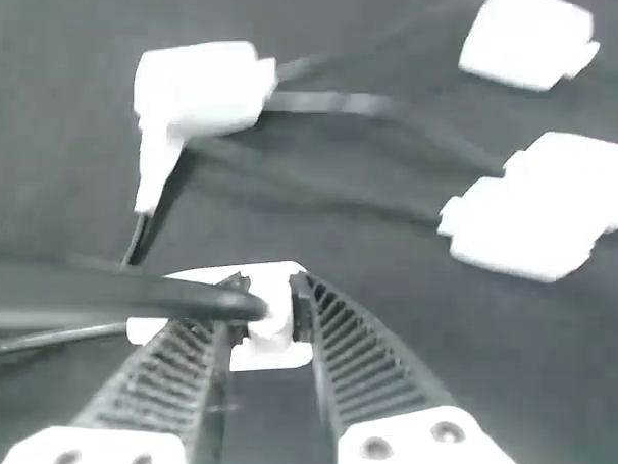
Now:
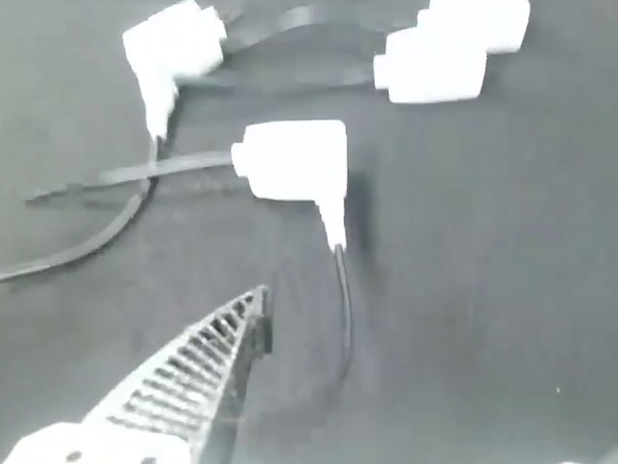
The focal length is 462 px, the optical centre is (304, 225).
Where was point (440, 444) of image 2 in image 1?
out of view
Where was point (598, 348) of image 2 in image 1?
out of view
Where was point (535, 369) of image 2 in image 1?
out of view
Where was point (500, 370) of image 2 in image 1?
out of view
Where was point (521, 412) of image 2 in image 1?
out of view
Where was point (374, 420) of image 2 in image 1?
out of view
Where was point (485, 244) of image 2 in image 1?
out of view
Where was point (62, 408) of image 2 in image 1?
out of view
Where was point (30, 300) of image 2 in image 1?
out of view
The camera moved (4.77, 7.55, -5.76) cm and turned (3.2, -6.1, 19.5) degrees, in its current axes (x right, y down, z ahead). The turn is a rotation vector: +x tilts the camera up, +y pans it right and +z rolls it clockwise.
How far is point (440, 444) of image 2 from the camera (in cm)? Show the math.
Same point in image 1: out of view, so can't triangulate
Depth by eye ≈ 17.6 cm
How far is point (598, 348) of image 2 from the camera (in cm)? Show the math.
Same point in image 1: out of view, so can't triangulate
Depth by eye ≈ 18.0 cm
